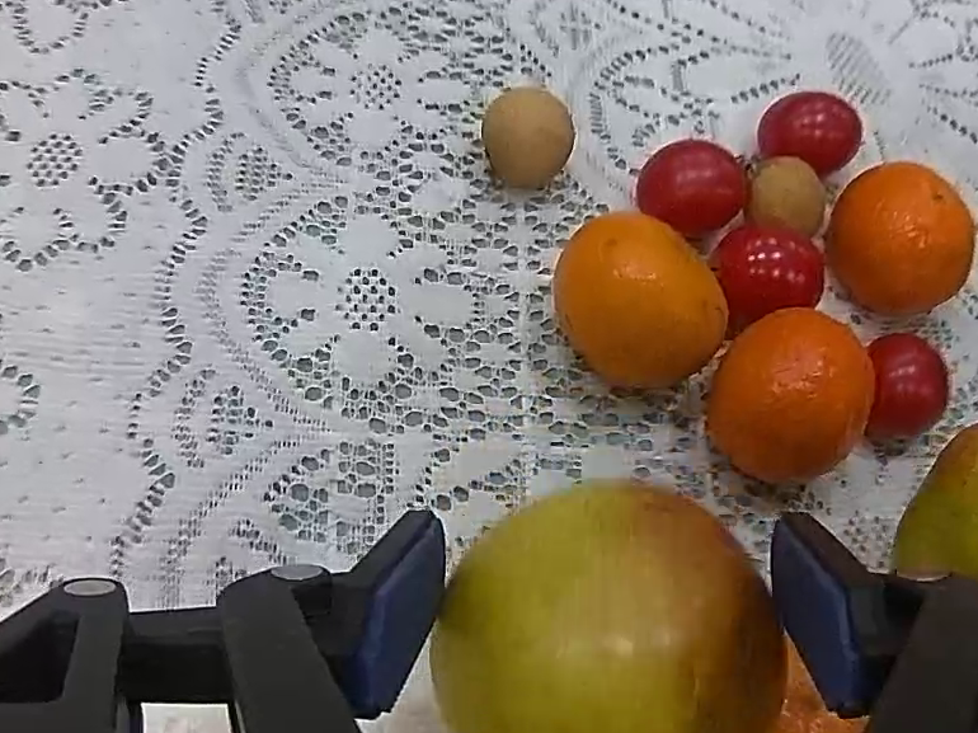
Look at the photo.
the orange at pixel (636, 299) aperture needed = 4 centimeters
